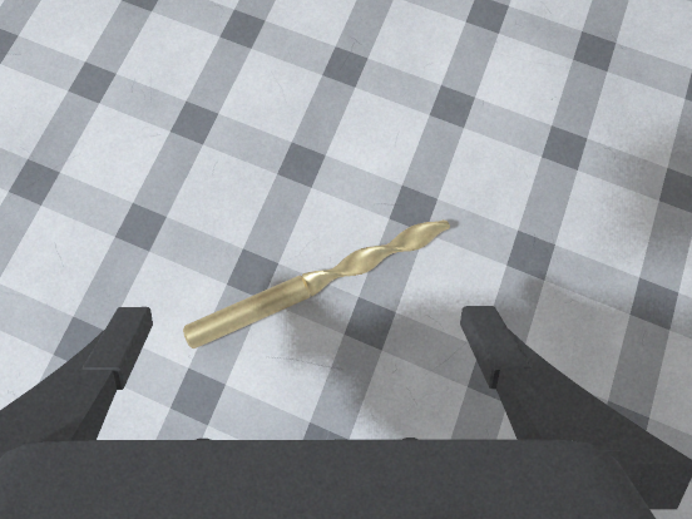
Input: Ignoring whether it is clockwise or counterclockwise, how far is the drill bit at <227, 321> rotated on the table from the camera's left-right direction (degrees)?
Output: roughly 25 degrees
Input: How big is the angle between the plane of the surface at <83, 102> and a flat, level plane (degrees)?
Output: roughly 0 degrees
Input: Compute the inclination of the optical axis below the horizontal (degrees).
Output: roughly 79 degrees
